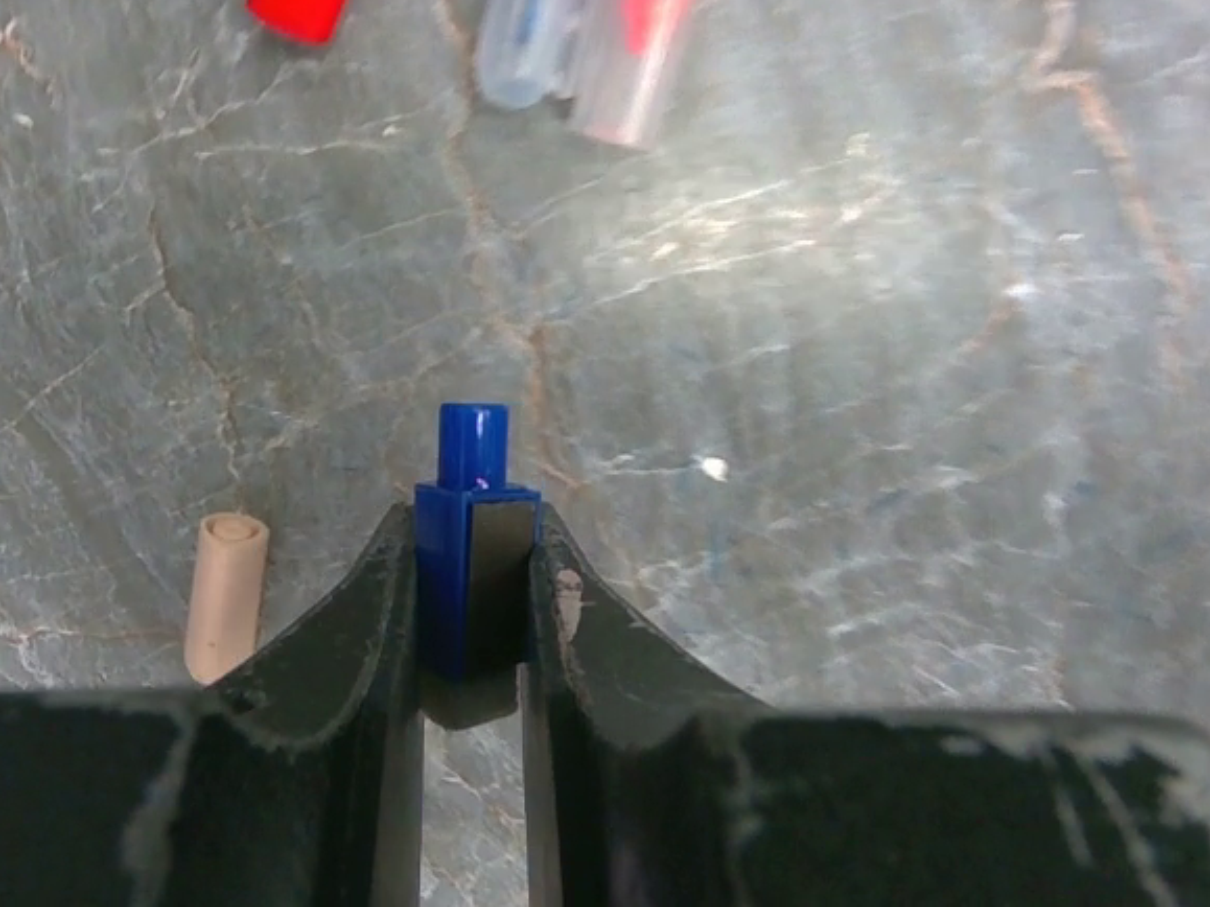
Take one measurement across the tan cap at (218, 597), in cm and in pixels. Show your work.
Actual size ≈ 1.2 cm
Edges: (190, 594), (259, 603)
Size in the image = √((259 - 190)² + (603 - 594)²) = 70 px
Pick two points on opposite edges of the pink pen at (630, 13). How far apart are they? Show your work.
Actual size ≈ 1.4 cm
Edges: (589, 2), (684, 28)
Size in the image = √((684 - 589)² + (28 - 2)²) = 98 px
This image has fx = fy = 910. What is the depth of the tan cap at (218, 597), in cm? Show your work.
Depth = focal length × actual size / size in the image = 910 × 1.2 / 70 = 15.6 cm
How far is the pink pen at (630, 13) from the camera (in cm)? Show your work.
Depth = focal length × actual size / size in the image = 910 × 1.4 / 98 = 13.0 cm
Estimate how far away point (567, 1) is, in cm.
12.6
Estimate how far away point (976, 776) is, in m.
0.03
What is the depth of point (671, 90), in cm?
13.0
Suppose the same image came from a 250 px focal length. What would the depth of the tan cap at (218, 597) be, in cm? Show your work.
Depth = focal length × actual size / size in the image = 250 × 1.2 / 70 = 4.3 cm
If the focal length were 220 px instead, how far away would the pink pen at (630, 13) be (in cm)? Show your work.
Depth = focal length × actual size / size in the image = 220 × 1.4 / 98 = 3.1 cm
